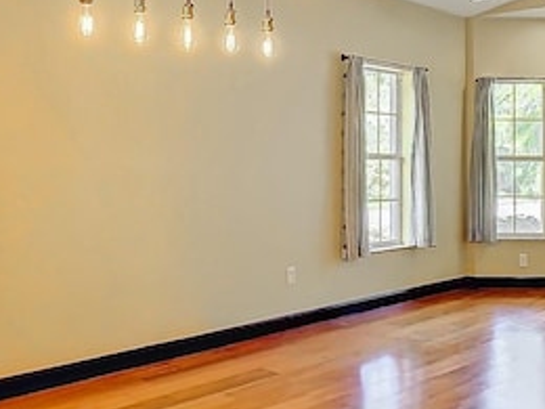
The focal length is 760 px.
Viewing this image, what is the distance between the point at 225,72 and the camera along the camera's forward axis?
541 centimetres

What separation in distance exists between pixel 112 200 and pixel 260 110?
4.97 feet

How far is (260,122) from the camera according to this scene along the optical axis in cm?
570

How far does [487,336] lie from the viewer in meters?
5.95

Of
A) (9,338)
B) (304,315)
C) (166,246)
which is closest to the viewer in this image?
(9,338)

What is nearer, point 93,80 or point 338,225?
point 93,80

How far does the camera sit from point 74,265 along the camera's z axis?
4518 millimetres

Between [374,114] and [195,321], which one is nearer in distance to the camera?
[195,321]

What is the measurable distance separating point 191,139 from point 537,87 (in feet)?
14.6

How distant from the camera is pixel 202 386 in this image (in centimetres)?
451

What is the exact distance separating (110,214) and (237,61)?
1.57 meters

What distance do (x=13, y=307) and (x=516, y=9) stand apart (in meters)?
5.74

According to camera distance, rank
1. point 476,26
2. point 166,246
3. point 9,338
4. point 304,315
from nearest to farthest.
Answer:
point 9,338 → point 166,246 → point 304,315 → point 476,26

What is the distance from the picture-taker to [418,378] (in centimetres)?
480

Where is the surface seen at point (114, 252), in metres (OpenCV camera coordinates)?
(-1.00, 0.30, 4.73)

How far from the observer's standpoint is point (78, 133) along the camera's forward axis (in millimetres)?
4506

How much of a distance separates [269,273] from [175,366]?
3.92 feet

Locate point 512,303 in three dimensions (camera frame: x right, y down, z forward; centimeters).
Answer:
(225, 92, 732)

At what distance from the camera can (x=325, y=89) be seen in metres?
6.24

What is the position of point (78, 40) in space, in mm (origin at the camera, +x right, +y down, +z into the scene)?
(-1171, -987, 4480)

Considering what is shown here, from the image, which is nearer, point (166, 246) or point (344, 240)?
point (166, 246)

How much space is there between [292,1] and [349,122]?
1.12 meters

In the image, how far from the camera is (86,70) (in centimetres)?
453
